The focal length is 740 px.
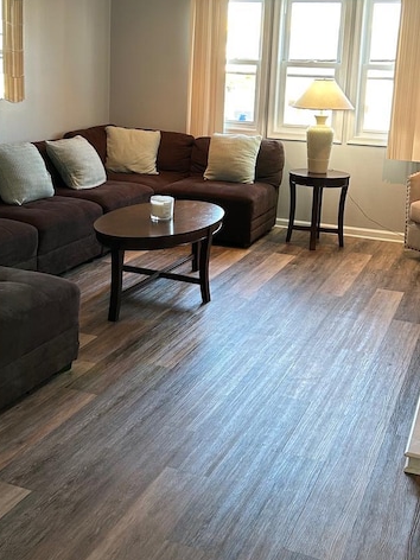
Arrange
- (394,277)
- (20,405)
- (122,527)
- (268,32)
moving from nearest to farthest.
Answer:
(122,527)
(20,405)
(394,277)
(268,32)

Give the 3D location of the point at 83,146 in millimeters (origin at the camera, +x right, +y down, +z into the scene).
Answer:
(-1027, -1083, 5893)

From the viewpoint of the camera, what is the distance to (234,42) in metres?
6.62

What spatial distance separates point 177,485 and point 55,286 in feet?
3.73

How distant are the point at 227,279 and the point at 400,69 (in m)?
2.40

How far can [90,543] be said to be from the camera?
244 cm

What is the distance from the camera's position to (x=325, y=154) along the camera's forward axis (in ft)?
20.0

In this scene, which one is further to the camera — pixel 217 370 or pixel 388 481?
pixel 217 370

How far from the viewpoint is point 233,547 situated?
96.8 inches

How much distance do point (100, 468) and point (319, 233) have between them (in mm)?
4076

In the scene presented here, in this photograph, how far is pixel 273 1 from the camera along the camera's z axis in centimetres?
637

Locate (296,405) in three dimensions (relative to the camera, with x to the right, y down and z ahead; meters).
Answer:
(0.38, 0.55, 3.41)

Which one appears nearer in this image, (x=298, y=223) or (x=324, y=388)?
(x=324, y=388)

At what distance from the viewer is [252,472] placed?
9.43 ft

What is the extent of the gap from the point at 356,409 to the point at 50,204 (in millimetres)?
2698

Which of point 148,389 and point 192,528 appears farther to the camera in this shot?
point 148,389

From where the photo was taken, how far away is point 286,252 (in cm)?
599

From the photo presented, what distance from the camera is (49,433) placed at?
3.06m

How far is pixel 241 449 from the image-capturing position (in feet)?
9.95

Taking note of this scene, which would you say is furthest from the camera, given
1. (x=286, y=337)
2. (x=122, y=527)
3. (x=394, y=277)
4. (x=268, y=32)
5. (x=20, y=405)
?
(x=268, y=32)

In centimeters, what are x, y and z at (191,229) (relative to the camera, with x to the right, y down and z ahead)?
(-11, -30, 435)

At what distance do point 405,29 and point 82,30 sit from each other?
2832mm

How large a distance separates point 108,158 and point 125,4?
5.11 feet
